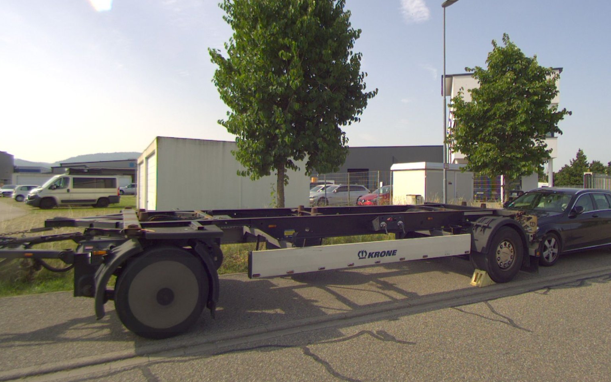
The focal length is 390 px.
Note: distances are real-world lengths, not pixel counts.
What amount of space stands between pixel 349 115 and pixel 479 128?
4.73 meters

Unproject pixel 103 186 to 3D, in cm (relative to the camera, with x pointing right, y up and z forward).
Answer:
(-1344, 30, 2742)

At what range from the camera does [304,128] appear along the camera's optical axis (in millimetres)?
8515

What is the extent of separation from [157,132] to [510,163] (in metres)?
11.5

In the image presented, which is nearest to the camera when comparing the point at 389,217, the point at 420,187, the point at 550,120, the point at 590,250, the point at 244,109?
the point at 389,217

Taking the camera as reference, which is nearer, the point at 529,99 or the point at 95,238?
the point at 95,238

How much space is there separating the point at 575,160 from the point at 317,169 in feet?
234

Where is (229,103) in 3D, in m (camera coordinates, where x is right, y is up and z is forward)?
(-1.61, 1.80, 8.46)

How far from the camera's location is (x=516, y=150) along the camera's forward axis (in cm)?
1048

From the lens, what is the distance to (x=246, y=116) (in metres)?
7.44

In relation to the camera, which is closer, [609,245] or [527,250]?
[527,250]

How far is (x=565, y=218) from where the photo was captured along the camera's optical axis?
25.1ft

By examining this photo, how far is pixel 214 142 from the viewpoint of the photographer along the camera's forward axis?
15087mm

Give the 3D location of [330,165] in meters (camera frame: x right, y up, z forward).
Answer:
(0.50, 0.49, 7.74)

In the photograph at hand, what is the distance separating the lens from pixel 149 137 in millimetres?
15222

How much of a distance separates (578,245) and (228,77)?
308 inches

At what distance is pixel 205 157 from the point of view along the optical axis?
15.0m

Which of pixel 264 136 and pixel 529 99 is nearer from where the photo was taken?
pixel 264 136

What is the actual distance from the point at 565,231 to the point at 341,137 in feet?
16.5

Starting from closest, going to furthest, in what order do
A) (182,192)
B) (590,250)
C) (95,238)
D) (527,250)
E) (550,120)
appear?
1. (95,238)
2. (527,250)
3. (590,250)
4. (550,120)
5. (182,192)

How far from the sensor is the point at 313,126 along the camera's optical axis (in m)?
7.85

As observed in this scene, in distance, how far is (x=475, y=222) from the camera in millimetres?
6194

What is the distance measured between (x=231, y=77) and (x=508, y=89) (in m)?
8.31
